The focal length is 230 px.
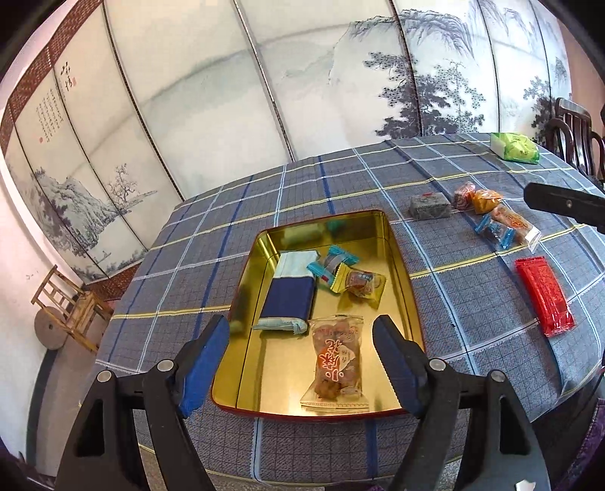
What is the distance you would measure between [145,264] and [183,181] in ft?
1.632

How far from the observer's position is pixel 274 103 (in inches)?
25.72

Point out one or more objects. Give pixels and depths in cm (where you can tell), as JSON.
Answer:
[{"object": "blue-and-pale packet", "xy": [291, 298], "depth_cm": 26.2}, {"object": "wooden chair", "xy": [68, 305]}, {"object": "blue-wrapped candy", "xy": [333, 263], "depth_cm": 27.1}, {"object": "yellow-wrapped snack", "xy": [359, 281], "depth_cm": 24.4}, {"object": "red packet", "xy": [544, 295]}]

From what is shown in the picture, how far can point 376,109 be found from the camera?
2.152 feet

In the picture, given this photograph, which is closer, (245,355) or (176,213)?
(245,355)

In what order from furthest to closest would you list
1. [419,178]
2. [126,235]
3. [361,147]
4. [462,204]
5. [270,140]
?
[126,235] > [270,140] > [361,147] > [419,178] > [462,204]

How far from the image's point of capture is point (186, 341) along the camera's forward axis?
0.903 ft

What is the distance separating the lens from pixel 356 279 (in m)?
0.246

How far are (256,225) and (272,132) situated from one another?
47.2 cm

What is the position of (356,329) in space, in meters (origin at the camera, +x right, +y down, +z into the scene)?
(0.054, 0.070, 0.214)

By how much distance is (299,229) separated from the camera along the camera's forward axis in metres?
0.316

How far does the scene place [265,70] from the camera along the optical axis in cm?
57.0

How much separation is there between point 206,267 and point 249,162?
55.5 cm

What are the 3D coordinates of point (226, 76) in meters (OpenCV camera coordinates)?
(-0.249, -0.603, 0.572)

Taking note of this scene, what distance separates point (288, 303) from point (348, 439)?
15.8cm

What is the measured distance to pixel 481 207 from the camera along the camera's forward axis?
0.885 ft

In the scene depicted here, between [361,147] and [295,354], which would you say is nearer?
[295,354]

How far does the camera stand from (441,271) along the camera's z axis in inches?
9.60
